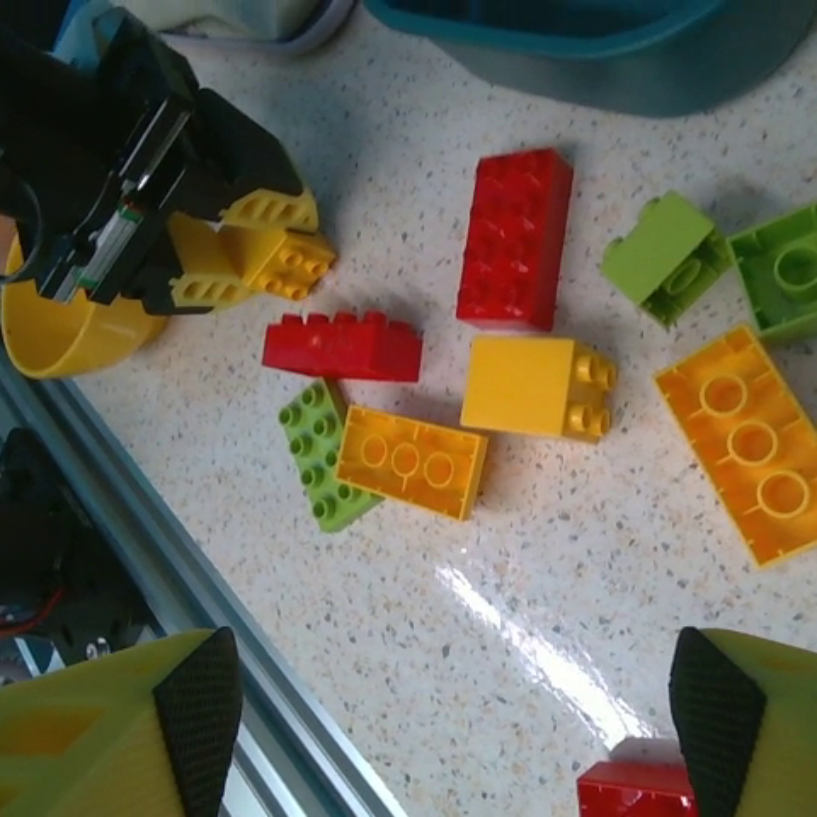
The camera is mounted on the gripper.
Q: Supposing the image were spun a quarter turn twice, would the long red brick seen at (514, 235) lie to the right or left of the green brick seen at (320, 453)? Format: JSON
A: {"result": "left"}
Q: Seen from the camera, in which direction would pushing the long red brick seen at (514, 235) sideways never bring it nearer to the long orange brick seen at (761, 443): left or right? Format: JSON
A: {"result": "left"}
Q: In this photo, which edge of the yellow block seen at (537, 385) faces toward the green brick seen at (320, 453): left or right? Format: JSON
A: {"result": "left"}
